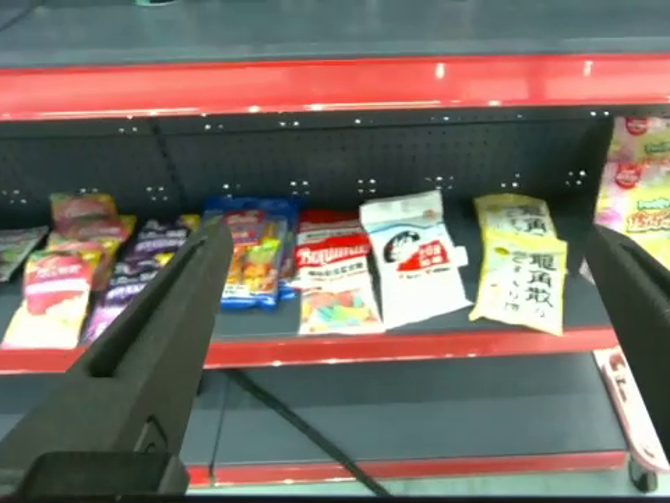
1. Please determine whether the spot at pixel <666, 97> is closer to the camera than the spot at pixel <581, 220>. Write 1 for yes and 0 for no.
1
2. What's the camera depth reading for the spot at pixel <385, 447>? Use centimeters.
Approx. 92.8 centimeters
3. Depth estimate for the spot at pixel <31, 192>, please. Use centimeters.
Approx. 85.9 centimeters
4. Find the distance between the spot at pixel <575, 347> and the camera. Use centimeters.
Approx. 65.8 centimeters
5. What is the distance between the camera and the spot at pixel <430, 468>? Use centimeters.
Approx. 92.2 centimeters
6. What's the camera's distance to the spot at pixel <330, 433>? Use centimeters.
Approx. 95.5 centimeters
